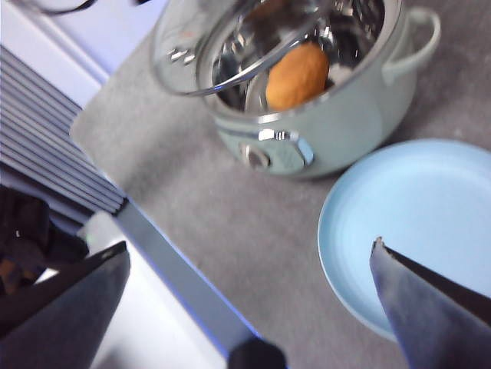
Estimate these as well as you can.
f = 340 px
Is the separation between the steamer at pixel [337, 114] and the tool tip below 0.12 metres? no
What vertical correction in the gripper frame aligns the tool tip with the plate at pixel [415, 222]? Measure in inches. 3.7 inches down
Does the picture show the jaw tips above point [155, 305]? yes
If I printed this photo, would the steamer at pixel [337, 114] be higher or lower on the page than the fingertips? higher
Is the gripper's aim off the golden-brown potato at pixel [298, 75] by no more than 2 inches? no
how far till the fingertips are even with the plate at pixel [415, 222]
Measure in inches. approx. 7.9 inches
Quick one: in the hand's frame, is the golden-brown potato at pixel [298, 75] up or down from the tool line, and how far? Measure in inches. 1.7 inches up
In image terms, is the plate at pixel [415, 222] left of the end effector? no
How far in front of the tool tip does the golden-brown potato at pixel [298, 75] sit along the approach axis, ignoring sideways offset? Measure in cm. approx. 29.4 centimetres
